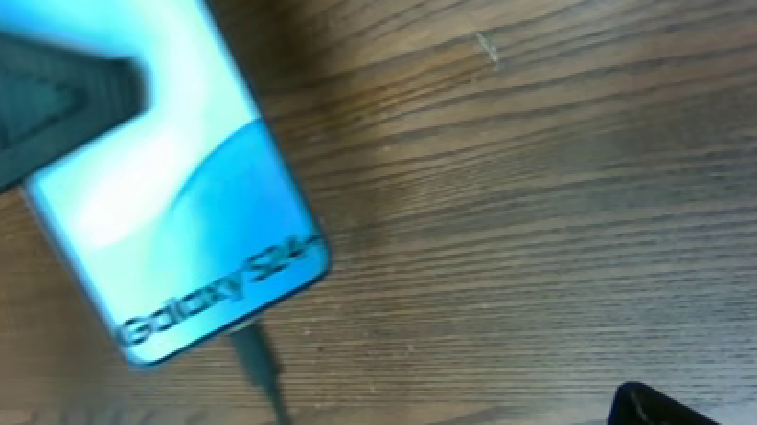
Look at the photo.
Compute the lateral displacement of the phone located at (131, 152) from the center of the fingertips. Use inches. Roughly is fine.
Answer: 2 inches to the left
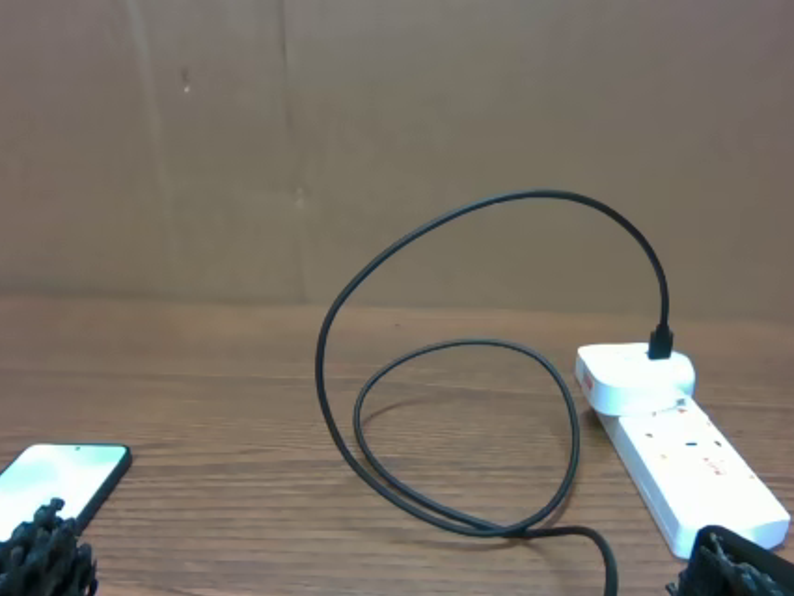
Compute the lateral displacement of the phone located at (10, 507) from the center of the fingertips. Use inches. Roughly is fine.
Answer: 9 inches to the left
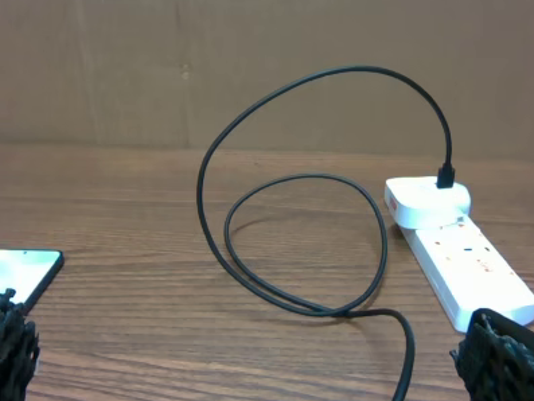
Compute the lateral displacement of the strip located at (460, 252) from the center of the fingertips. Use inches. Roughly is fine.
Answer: 7 inches to the right
